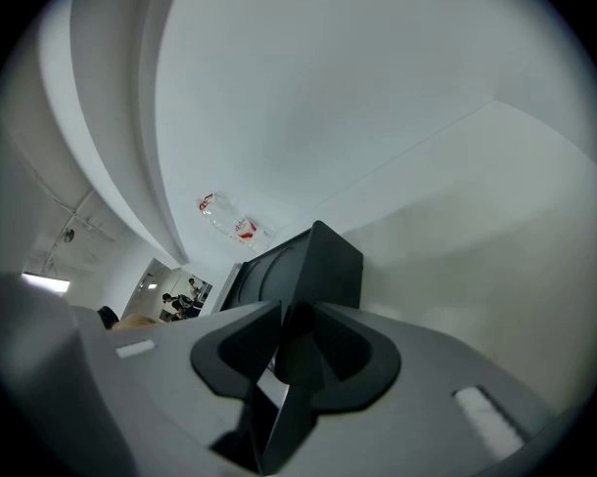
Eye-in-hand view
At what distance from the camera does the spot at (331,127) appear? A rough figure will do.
217 millimeters.
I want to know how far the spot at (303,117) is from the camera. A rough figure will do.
214 millimeters.
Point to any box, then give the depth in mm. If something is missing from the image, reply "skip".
(311,269), 129 millimeters
